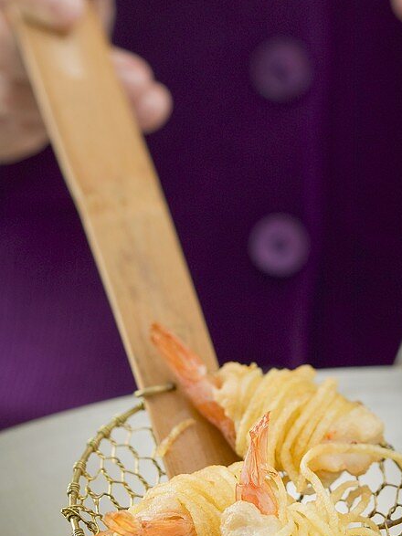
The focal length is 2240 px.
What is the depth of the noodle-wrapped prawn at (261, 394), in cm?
67.7
